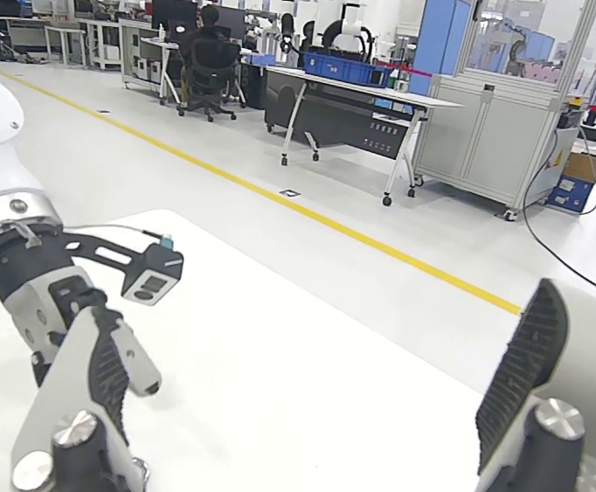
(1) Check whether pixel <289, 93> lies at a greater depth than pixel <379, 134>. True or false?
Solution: True.
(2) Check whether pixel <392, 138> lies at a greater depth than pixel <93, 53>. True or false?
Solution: False.
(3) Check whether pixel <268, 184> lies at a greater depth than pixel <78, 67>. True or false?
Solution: False.
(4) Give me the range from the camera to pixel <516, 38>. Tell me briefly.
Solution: Maybe 3.11 metres.
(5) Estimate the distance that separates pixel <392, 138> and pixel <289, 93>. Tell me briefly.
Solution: I get 1.62 metres.
